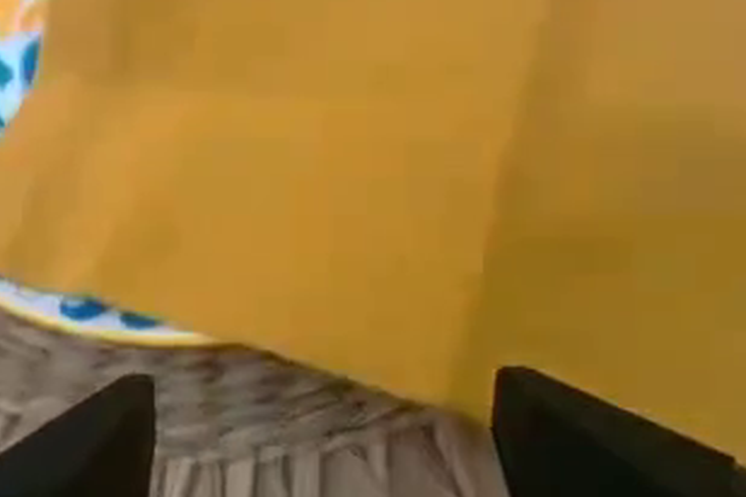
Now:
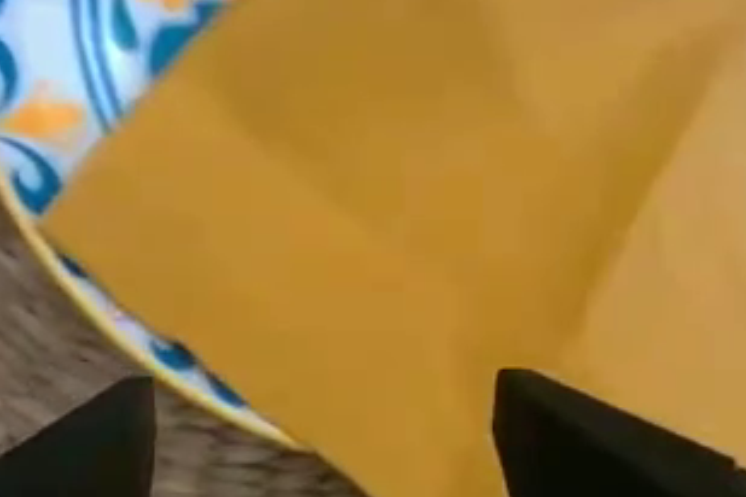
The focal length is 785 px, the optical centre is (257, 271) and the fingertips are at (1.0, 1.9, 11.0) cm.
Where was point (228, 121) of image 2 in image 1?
[103, 89]
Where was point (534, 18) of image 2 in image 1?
out of view
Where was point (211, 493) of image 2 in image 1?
[223, 422]
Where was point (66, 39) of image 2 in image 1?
out of view
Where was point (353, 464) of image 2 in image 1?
[337, 358]
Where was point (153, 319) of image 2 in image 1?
[69, 289]
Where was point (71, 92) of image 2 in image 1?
out of view
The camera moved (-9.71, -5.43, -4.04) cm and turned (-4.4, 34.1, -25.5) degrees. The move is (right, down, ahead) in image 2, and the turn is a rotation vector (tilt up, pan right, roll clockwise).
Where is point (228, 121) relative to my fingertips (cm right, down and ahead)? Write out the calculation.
In image 1: (103, 89)
Lens distortion: small
With the camera's turn undone = (103, 89) rotated by (4.4, -34.1, 25.5) degrees = (-355, -245)
Disparity in x = -355 - 228 = -583 px
Pixels from centre = -355 - 257 = -612 px
Depth = (focal length · move right - pixels from centre · move ahead) / disparity = (785 · (-9.71) - (-612) · (-4.04)) / (-583) = (-7622.35 - 2472.48) / (-583) = -10094.83 / (-583) = 17.3 cm
Right of the camera = (x - centre x) · depth / focal length = (228 - 257) · 17.3 / 785 = -0.6 cm
Down from the camera = (y - centre y) · depth / focal length = (121 - 271) · 17.3 / 785 = -3.3 cm
From the fingertips = (right, down, depth) - fingertips = (-0.6, -3.3, 17.3) - (1.0, 1.9, 11.0) = (-1.6, -5.2, 6.3) cm
If I closed now, would that point be between the fingertips? no
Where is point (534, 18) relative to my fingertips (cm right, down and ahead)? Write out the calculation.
In image 1: out of view, so can't triangulate
Estimated depth ≈ 21.1 cm
Right of the camera = (x - centre x) · depth / focal length = (534 - 257) · 21.1 / 785 = 7.4 cm
Down from the camera = (y - centre y) · depth / focal length = (18 - 271) · 21.1 / 785 = -6.8 cm
From the fingertips = (right, down, depth) - fingertips = (7.4, -6.8, 21.1) - (1.0, 1.9, 11.0) = (6.4, -8.7, 10.1) cm
If I closed now, would that point be between the fingertips? no
